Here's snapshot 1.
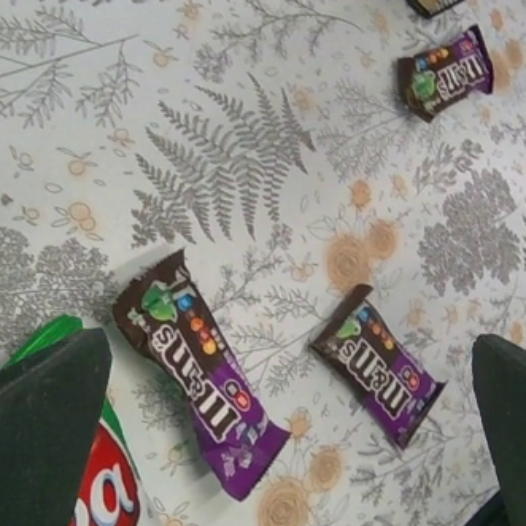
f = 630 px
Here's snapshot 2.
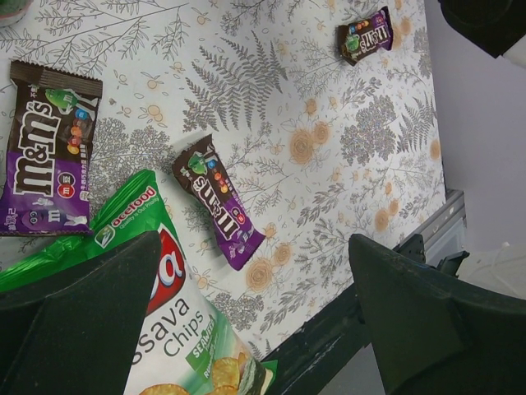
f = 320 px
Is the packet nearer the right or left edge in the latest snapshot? left
